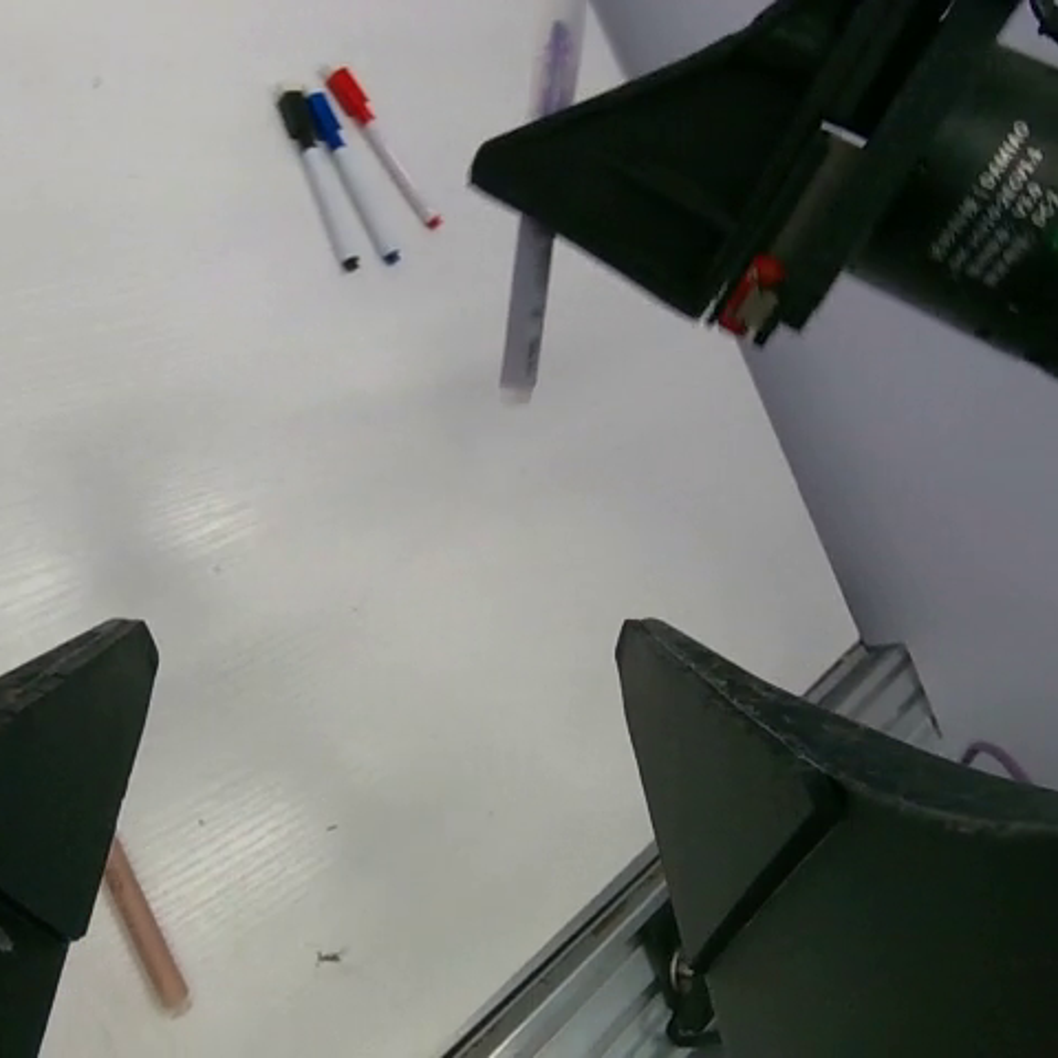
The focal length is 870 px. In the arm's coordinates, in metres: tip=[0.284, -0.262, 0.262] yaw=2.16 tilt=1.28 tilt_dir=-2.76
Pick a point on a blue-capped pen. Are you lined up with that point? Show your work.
Blue-capped pen: at (325, 120)
Spot straight below the gripper: (55, 748)
Offset right in the picture ≈ 0.099 m
Offset up in the picture ≈ 0.355 m
Picture right, in the arm's axes = (cos(yaw), sin(yaw)) = (cos(2.16), sin(2.16)) = (-0.556, 0.831)
Picture up, in the arm's axes = (-sin(yaw), cos(yaw)) = (-0.831, -0.556)
Move = offset right × picture right + offset up × picture up = 0.099 × (-0.556, 0.831) + 0.355 × (-0.831, -0.556) = (-0.350, -0.115) m
Goal = tip + move = (0.284, -0.262) + (-0.350, -0.115) = (-0.066, -0.377) m
Distance to move = √((-0.350)² + (-0.115)²) = 0.368 m
Lined up (within 0.02 m)? 0.368 ≥ 0.02, so no
